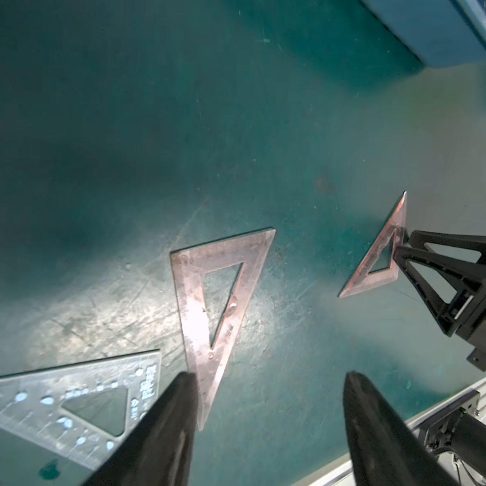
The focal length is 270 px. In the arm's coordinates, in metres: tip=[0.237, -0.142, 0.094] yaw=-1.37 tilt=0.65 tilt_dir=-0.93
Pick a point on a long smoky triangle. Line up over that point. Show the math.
Long smoky triangle: pixel (192, 303)
Spot straight below the gripper: (193, 300)
Offset right in the image ≈ 0.000 m
Offset up in the image ≈ -0.002 m
Image right, in the arm's axes = (cos(yaw), sin(yaw)) = (cos(-1.37), sin(-1.37)) = (0.199, -0.980)
Image up, in the arm's axes = (-sin(yaw), cos(yaw)) = (0.980, 0.199)
Move = offset right × image right + offset up × image up = 0.000 × (0.199, -0.980) + (-0.002) × (0.980, 0.199) = (-0.002, 0.000) m
New position = tip + move = (0.237, -0.142) + (-0.002, 0.000) = (0.235, -0.142) m
Length of the move = √((-0.002)² + 0.000²) = 0.002 m
Already lined up (within 0.02 m)? 0.002 < 0.02, so yes
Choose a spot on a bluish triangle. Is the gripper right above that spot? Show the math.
Bluish triangle: pixel (13, 399)
Spot straight below the gripper: (193, 300)
Offset right in the image ≈ -0.084 m
Offset up in the image ≈ -0.025 m
Image right, in the arm's axes = (cos(yaw), sin(yaw)) = (cos(-1.37), sin(-1.37)) = (0.199, -0.980)
Image up, in the arm's axes = (-sin(yaw), cos(yaw)) = (0.980, 0.199)
Move = offset right × image right + offset up × image up = -0.084 × (0.199, -0.980) + (-0.025) × (0.980, 0.199) = (-0.041, 0.077) m
New position = tip + move = (0.237, -0.142) + (-0.041, 0.077) = (0.196, -0.065) m
Length of the move = √((-0.041)² + 0.077²) = 0.087 m
Lined up (within 0.02 m)? 0.087 ≥ 0.02, so no
